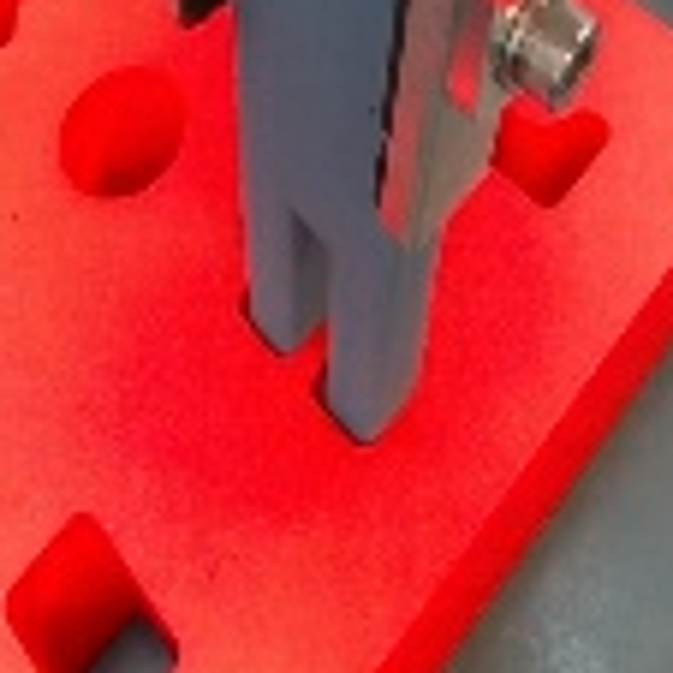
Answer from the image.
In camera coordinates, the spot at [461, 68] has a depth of 114 millimeters.
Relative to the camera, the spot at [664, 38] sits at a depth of 243 millimeters.
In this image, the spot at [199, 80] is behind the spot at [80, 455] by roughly 42 millimeters.
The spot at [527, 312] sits 214 millimeters from the camera.
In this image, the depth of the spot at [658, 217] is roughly 222 millimeters.
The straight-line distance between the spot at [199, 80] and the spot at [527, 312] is 100 millimeters.
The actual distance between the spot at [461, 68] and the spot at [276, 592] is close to 104 millimeters.
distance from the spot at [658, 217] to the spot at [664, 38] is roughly 43 millimeters
